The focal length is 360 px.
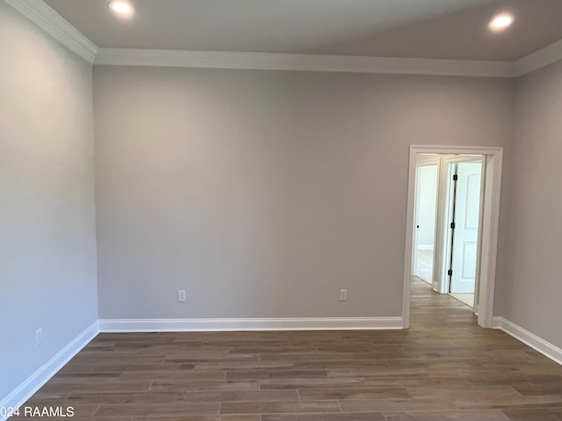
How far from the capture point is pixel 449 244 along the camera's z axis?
5305 millimetres

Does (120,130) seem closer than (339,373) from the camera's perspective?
No

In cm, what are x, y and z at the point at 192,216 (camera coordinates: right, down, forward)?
(-92, 6, 367)

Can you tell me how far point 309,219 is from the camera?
3.76m

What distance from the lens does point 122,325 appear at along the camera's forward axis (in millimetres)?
3698

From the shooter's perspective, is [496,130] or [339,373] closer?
[339,373]

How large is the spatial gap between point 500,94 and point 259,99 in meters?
2.56

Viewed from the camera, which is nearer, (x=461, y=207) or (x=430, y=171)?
(x=461, y=207)

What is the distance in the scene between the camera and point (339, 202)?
148 inches

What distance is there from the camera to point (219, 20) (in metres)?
2.79

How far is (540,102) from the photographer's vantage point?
3.50 m

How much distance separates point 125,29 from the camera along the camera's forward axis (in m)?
2.99

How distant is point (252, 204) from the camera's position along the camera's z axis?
371 centimetres

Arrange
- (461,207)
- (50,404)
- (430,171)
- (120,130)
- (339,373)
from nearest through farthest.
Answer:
(50,404)
(339,373)
(120,130)
(461,207)
(430,171)

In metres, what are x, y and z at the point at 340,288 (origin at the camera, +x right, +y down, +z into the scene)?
(0.64, 0.84, 3.84)

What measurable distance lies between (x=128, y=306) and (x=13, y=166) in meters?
1.88

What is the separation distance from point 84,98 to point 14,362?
230cm

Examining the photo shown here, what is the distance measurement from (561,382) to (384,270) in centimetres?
167

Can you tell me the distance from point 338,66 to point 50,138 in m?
2.71

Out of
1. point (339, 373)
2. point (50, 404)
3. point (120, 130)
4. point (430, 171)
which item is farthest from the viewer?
point (430, 171)

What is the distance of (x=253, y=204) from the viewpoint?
3.71m

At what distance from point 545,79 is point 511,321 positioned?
2.49 metres

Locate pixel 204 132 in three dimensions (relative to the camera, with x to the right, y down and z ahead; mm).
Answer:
(-782, -795, 3614)
